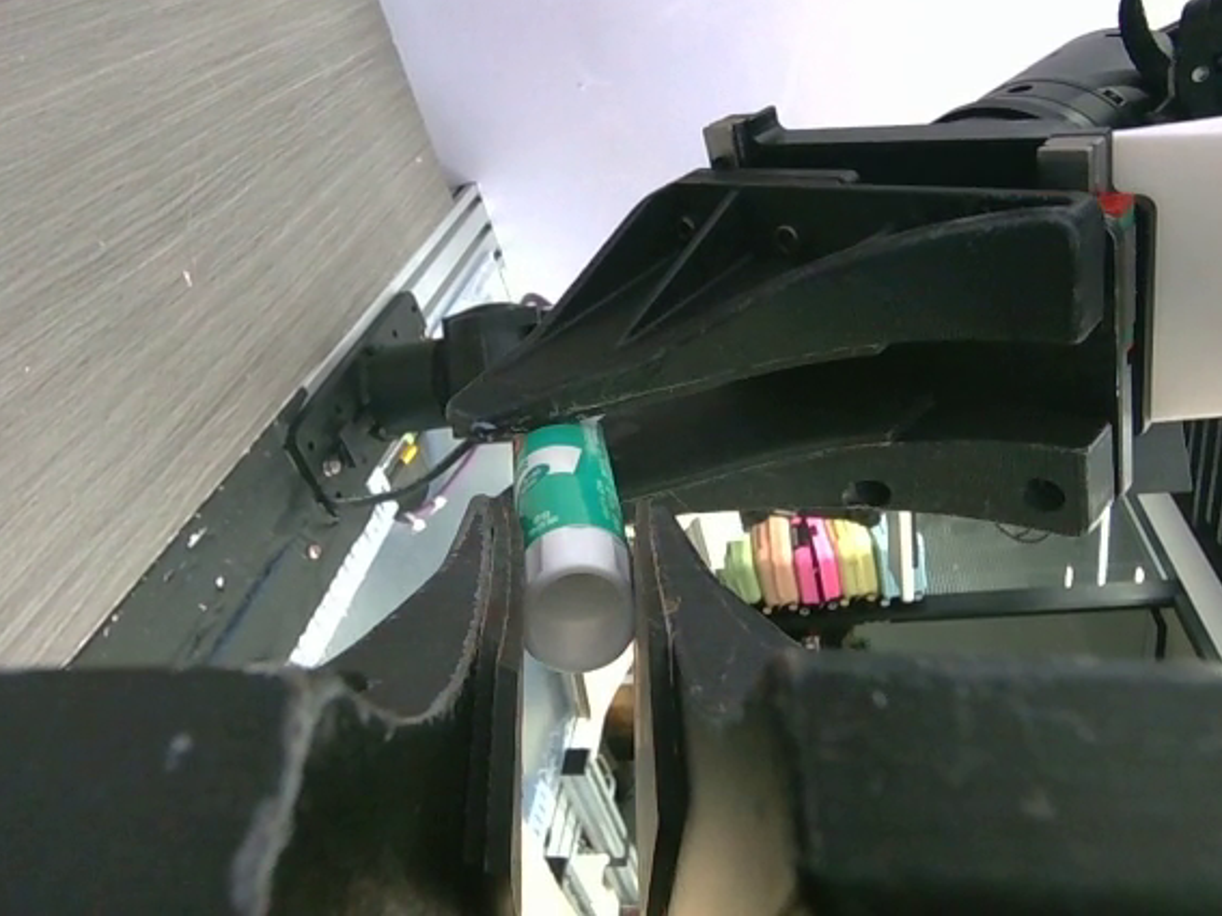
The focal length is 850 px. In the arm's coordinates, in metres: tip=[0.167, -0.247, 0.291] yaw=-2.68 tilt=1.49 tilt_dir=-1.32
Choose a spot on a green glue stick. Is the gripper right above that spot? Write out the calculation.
Green glue stick: at (580, 602)
Going straight down, the gripper lands at: (579, 506)
Gap right in the picture ≈ -0.013 m
Gap up in the picture ≈ -0.020 m
Picture right, in the arm's axes = (cos(yaw), sin(yaw)) = (cos(-2.68), sin(-2.68)) = (-0.895, -0.445)
Picture up, in the arm's axes = (-sin(yaw), cos(yaw)) = (0.445, -0.895)
Move = gap right × picture right + gap up × picture up = -0.013 × (-0.895, -0.445) + (-0.020) × (0.445, -0.895) = (0.003, 0.024) m
Goal = tip + move = (0.167, -0.247) + (0.003, 0.024) = (0.170, -0.223) m
Length of the move = √(0.003² + 0.024²) = 0.024 m
Lined up (within 0.02 m)? 0.024 ≥ 0.02, so no
